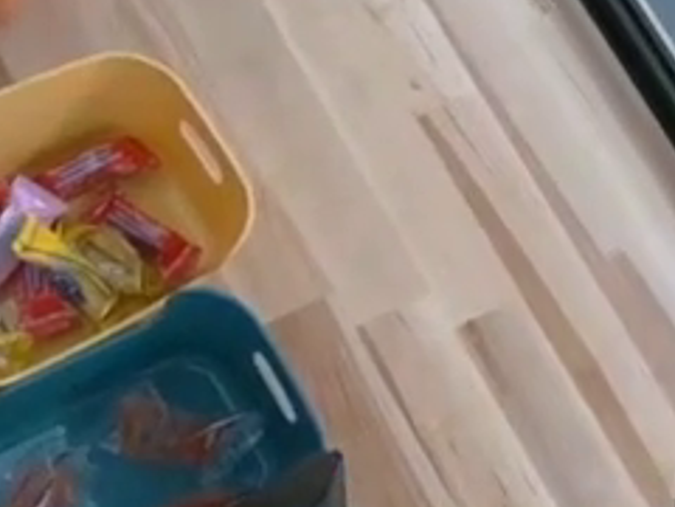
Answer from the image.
What's the distance from my viewpoint to the point at column 434, row 94?
1. 110 centimetres
2. 235 centimetres
3. 52 centimetres
3
From the camera, how far is the teal tray near column 85, row 499?
1. 40 centimetres
2. 81 centimetres
1
How far would I have to move to get from the teal tray near column 85, row 499 to the point at column 336, row 249 in a straight line?
1. 11 centimetres
2. 17 centimetres
2
Does the point at column 364, row 184 lie beyond 30 centimetres of the camera?
1. No
2. Yes
2
Depth reading at the point at column 586, row 395?
1. 47 centimetres
2. 209 centimetres
3. 127 centimetres
4. 77 centimetres
1
Find the depth of the point at column 476, row 212.
1. 89 centimetres
2. 49 centimetres
2
What's the z-distance of the point at column 336, row 249 from the camera?
1. 29 centimetres
2. 47 centimetres
2
Give me the range from the camera to the point at column 333, row 80.
1. 35 centimetres
2. 24 centimetres
3. 51 centimetres
3
